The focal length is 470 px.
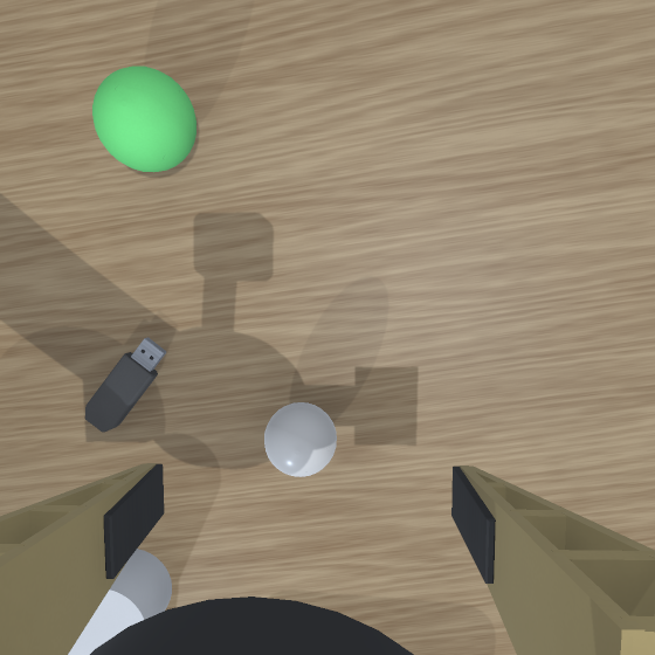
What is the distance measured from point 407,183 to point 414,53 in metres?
0.058

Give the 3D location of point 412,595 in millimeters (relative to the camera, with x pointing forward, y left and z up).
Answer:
(247, -45, -141)

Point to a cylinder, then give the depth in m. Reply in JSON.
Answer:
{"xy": [128, 601], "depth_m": 0.218}

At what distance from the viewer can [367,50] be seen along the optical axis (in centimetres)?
21.8

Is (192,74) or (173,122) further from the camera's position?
(192,74)

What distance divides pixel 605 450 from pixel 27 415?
296 mm

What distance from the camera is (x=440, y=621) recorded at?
248 mm

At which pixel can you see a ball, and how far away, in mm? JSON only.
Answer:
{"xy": [300, 439], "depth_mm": 206}

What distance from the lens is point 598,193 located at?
0.221 metres

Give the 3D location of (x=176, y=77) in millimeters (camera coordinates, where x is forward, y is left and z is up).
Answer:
(223, 72, 118)

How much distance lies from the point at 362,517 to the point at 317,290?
0.392 ft

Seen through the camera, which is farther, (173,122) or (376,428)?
(376,428)

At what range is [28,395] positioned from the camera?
0.243 m

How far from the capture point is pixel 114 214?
231mm

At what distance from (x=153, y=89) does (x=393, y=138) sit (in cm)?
10.6

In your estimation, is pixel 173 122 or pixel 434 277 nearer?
pixel 173 122

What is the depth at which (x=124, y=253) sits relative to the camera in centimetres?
23.3

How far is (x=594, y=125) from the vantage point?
0.218 meters

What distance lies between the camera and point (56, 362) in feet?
0.788

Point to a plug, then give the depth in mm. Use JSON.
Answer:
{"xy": [124, 386], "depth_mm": 231}
